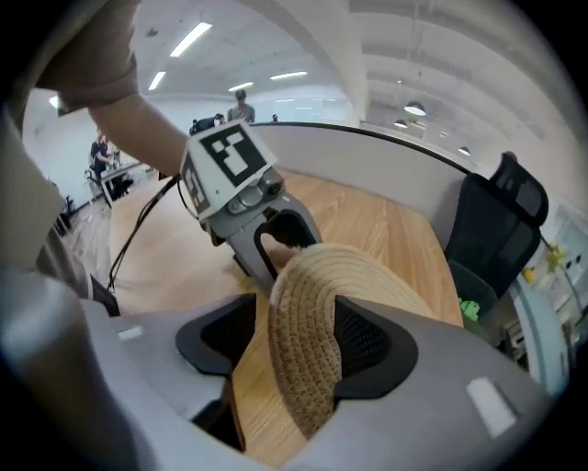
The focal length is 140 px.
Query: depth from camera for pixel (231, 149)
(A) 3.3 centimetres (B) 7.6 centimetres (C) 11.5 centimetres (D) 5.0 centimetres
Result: C
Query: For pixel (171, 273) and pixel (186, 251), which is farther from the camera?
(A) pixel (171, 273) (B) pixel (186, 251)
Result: B
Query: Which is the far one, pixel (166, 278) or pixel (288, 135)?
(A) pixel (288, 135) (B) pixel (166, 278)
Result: A
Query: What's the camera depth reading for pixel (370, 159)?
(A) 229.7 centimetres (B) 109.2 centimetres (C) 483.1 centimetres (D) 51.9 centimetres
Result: D
